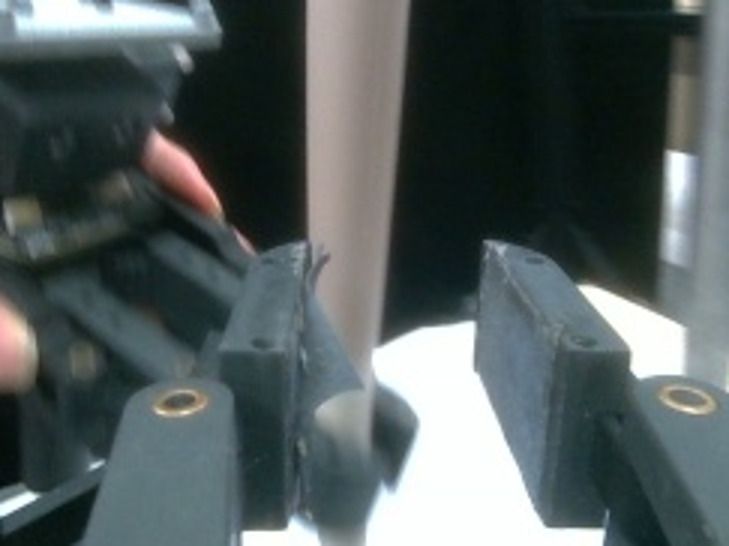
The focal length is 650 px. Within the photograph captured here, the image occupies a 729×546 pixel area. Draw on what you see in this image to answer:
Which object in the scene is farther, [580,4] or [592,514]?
[580,4]

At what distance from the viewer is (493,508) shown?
419mm

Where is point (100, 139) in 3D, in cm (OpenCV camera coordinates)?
(-6.9, -3.5, 16.5)

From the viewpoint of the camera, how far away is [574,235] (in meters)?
1.42

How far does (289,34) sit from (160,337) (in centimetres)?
99.1

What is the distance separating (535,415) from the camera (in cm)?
8.1

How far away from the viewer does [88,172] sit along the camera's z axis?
17.4 cm

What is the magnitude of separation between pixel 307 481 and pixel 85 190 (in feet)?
0.34

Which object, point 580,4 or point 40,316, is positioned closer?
point 40,316

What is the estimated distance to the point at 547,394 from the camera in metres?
0.08

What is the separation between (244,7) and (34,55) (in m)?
0.95

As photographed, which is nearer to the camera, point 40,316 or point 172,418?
point 172,418

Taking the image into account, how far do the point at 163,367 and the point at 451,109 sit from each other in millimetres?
1211

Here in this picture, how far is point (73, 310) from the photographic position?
0.15 meters

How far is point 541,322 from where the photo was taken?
0.08 metres

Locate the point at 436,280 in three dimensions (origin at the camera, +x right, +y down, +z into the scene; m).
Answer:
(0.153, 0.015, 1.419)

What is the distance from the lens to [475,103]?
131.0 cm

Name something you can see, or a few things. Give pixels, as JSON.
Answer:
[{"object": "handle", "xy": [358, 118]}]
